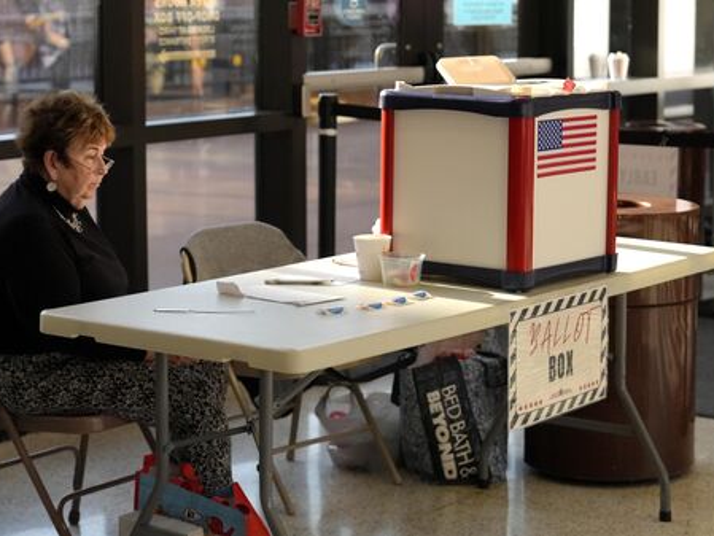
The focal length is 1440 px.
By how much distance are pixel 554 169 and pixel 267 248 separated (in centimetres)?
106

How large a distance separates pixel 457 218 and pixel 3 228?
1034mm

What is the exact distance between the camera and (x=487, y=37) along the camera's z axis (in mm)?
6777

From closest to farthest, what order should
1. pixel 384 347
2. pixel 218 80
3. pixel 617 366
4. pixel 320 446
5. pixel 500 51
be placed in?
pixel 384 347
pixel 617 366
pixel 320 446
pixel 218 80
pixel 500 51

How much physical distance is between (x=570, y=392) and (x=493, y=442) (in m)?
0.64

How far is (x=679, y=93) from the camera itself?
8042 mm

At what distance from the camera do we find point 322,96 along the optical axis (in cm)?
535

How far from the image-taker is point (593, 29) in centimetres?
734

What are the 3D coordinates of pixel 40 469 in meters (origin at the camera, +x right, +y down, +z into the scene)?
(-0.96, 0.61, 4.40)

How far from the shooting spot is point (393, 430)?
475cm

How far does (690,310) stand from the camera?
430cm

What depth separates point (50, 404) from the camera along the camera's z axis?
3288 mm

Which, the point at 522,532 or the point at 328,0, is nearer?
the point at 522,532

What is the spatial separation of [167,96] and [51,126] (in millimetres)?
1942

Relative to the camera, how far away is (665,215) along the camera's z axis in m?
4.18

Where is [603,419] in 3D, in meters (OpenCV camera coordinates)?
(0.71, 0.44, 4.14)

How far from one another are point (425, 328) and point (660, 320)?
4.87ft

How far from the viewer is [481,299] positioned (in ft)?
10.5

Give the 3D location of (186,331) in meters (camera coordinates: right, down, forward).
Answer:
(-0.33, 0.12, 2.81)

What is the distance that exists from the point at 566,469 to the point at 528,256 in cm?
121

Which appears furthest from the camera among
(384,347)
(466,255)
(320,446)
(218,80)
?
(218,80)

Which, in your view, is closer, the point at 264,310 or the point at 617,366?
the point at 264,310

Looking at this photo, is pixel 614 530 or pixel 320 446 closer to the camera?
pixel 614 530
